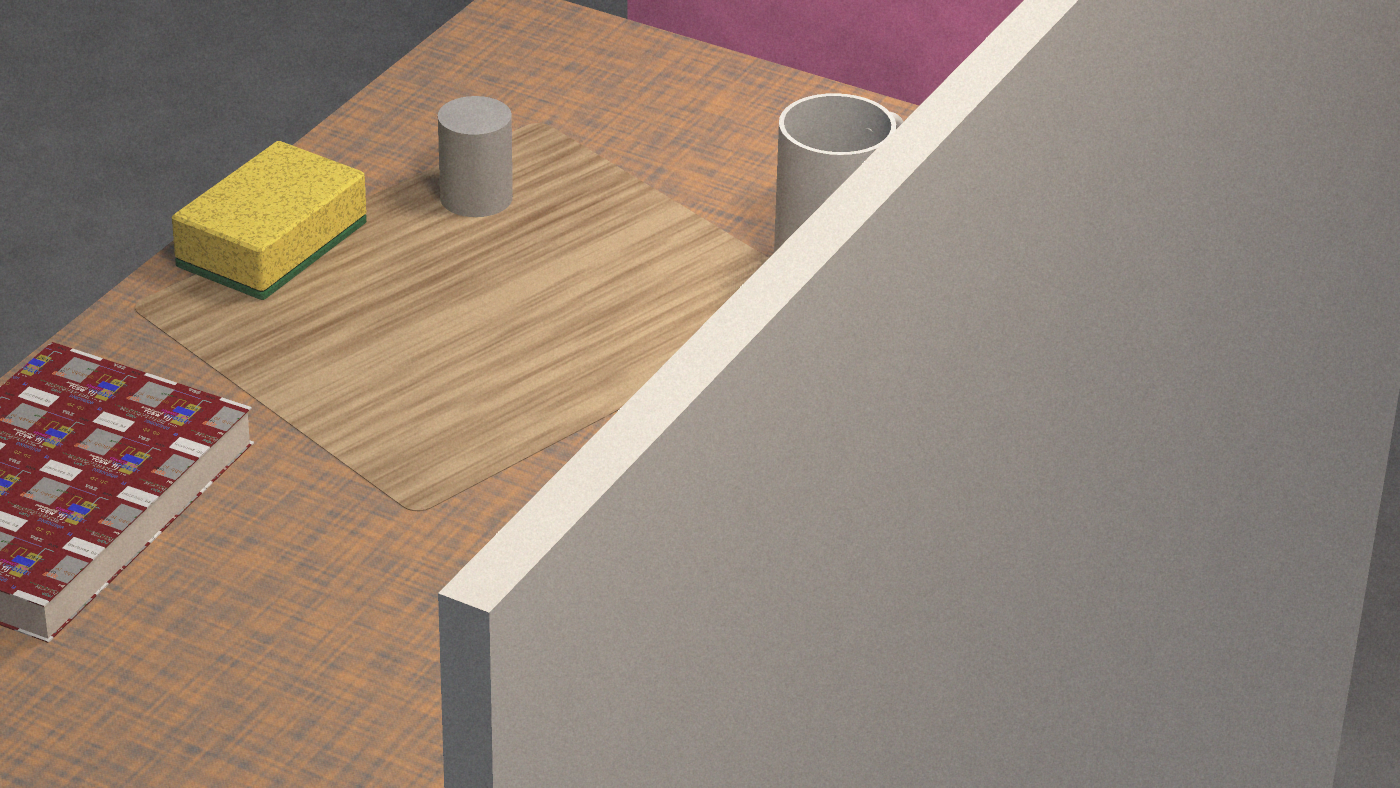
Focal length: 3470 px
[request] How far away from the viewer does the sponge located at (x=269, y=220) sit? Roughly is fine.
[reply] 2.2 meters.
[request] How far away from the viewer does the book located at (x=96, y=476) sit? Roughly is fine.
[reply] 2.0 meters.
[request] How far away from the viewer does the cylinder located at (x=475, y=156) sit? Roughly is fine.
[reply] 2.2 meters.
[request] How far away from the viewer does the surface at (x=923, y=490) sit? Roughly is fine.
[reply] 1.5 meters.
